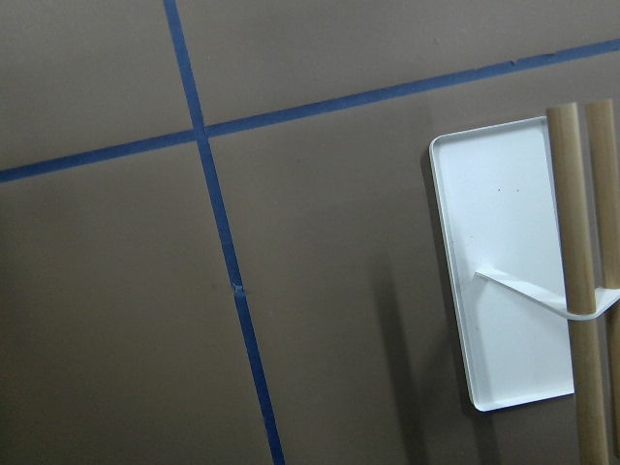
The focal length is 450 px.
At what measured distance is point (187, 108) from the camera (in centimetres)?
37.3

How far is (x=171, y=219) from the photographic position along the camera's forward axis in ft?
1.249

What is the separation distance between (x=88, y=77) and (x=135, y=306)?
0.638 feet

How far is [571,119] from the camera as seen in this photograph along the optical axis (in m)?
0.243

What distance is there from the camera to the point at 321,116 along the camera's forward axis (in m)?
0.377

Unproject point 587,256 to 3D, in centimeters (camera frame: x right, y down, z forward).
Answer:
(15.6, 1.2, 25.3)

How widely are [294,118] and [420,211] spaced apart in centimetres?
13.3

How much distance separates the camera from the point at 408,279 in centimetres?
39.1

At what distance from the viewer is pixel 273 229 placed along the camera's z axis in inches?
15.12

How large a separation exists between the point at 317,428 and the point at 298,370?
0.183 feet

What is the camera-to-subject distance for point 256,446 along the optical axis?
40.0 cm

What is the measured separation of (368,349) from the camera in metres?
0.395

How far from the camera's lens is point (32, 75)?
0.367 metres

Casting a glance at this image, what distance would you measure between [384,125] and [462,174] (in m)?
0.079

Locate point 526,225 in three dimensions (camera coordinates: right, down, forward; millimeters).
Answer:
(186, -9, 388)

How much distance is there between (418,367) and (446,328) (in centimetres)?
4.2

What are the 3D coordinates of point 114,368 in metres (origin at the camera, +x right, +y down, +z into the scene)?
(-0.170, 0.116, 0.390)

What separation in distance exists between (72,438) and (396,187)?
358mm
